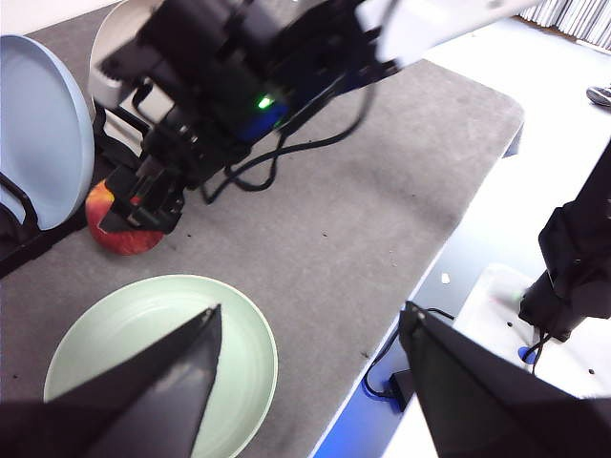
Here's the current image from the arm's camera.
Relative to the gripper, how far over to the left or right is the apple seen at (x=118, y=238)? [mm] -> 195 millimeters left, roughly.
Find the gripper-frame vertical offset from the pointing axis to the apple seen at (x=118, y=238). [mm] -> The up/down offset of the apple seen at (x=118, y=238) from the tool axis, in the gripper frame, is 90 millimeters down.
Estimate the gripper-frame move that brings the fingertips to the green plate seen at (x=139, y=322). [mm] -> It's 175 millimeters left, 171 millimeters down and 264 millimeters forward in the gripper's frame.
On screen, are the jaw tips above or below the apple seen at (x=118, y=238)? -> In the photo, the jaw tips are below the apple seen at (x=118, y=238).
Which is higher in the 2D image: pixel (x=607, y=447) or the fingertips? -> In the 2D image, the fingertips appear higher than pixel (x=607, y=447).
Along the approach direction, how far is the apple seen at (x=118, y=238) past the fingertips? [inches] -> Approximately 11.6 inches.
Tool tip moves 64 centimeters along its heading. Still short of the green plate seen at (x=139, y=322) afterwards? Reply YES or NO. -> NO
